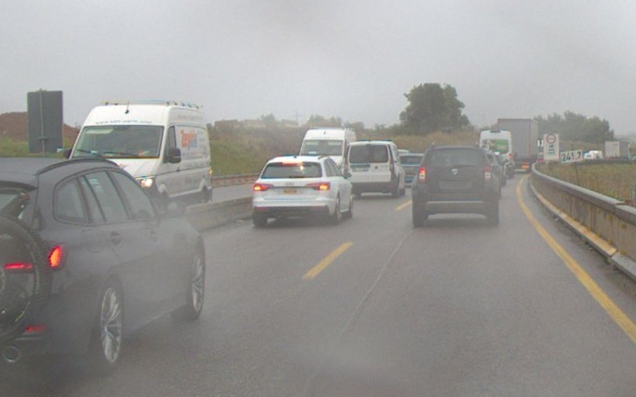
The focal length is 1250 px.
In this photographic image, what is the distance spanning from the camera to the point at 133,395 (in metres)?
8.08

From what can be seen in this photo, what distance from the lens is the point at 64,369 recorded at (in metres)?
7.45

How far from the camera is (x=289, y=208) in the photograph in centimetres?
2527

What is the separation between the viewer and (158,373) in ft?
29.2

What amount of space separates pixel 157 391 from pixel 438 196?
17.5 m

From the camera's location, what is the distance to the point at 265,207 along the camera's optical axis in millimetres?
25374

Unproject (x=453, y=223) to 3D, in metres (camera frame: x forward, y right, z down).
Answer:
(25.07, 2.73, 0.50)

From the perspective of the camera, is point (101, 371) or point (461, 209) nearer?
point (101, 371)

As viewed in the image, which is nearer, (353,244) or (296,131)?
(353,244)

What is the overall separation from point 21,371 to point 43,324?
269mm

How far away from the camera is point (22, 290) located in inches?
285

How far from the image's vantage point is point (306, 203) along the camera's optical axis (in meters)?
25.3

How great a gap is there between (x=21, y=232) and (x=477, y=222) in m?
18.2

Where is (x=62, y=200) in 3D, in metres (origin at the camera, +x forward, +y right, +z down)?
(7.24, -1.42, 0.00)

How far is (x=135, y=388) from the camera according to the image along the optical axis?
7660 mm

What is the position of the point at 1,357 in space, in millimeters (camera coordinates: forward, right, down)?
(7357, -1783, 855)

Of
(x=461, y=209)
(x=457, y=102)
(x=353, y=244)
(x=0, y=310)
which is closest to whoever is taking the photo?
(x=0, y=310)

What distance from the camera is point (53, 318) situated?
7491 mm

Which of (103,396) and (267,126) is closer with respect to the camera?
(103,396)

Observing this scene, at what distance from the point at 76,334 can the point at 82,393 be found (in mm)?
353

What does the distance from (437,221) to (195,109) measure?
6.75 metres

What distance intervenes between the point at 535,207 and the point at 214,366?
2239 cm

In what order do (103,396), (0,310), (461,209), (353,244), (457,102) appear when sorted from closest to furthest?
1. (0,310)
2. (103,396)
3. (353,244)
4. (461,209)
5. (457,102)
